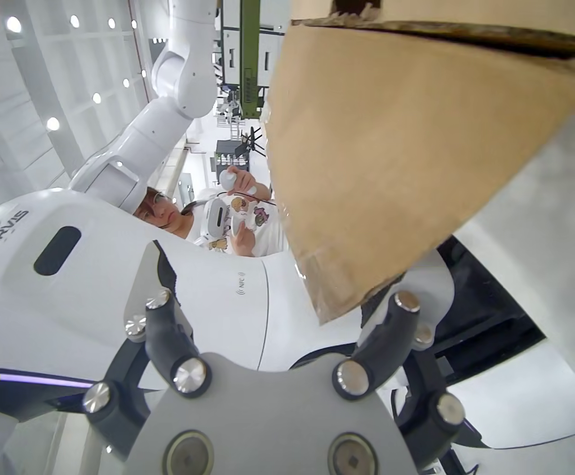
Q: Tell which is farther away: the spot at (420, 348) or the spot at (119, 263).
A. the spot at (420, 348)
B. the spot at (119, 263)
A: B
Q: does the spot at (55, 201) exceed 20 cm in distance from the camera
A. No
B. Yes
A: B
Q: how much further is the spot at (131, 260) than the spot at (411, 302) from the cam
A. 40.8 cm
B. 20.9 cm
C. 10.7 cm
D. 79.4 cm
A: B
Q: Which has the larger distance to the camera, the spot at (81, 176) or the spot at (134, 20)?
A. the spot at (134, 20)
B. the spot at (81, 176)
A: A
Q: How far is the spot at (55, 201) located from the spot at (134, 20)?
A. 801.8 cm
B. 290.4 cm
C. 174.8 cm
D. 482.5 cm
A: A
